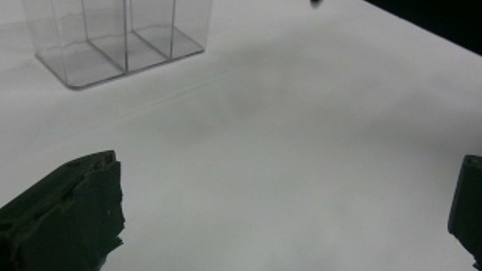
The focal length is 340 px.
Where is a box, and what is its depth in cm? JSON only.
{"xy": [116, 28], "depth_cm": 23.1}
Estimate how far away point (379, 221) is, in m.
0.213
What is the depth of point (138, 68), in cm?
26.5
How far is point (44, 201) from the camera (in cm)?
6.6
